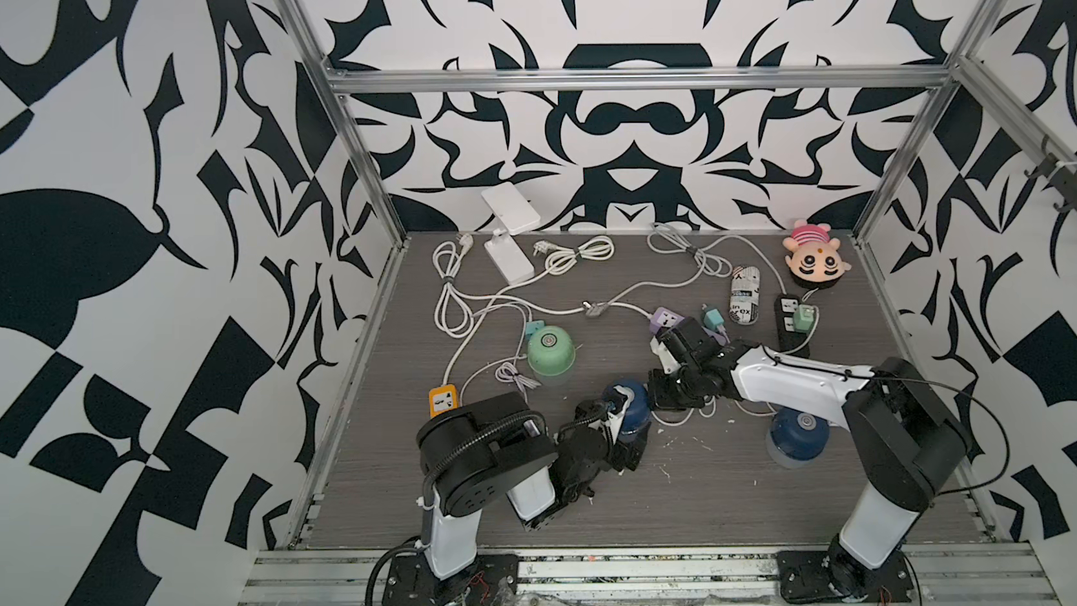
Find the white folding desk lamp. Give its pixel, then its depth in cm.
(514, 216), 91.0 cm
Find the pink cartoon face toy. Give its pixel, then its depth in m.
(813, 259), 1.065 m
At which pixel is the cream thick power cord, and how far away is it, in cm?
(594, 309), 104.9 cm
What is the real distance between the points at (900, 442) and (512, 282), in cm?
82.8
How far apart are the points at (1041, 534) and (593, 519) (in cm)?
70.7
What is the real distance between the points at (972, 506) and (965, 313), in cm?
33.9
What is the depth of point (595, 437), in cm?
72.1
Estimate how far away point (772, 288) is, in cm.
111.3
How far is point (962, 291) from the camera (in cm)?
92.7
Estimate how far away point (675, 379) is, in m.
0.797
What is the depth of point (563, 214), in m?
1.225
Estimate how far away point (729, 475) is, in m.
0.863
